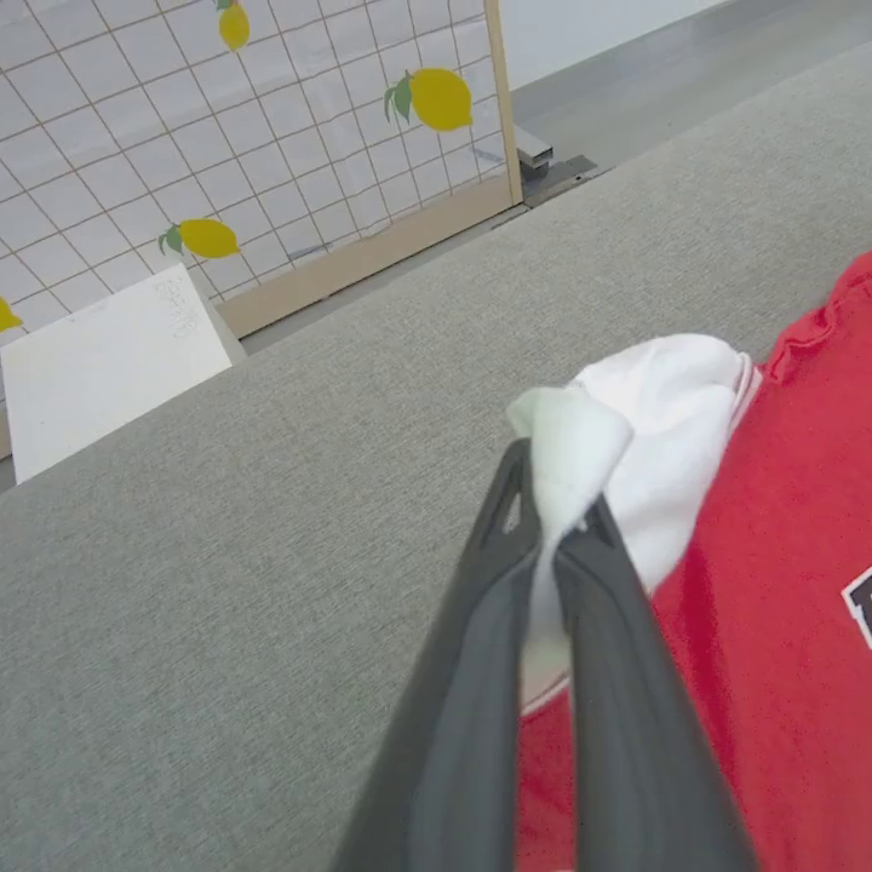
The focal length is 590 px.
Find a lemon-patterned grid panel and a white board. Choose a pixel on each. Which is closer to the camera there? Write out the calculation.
Lemon-patterned grid panel: at (53, 144), depth: about 56.2 cm
White board: at (113, 362), depth: about 62.6 cm
Depths: 56.2 < 62.6
Answer: lemon-patterned grid panel
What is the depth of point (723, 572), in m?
0.202
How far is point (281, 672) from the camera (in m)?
0.199
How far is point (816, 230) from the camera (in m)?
0.306
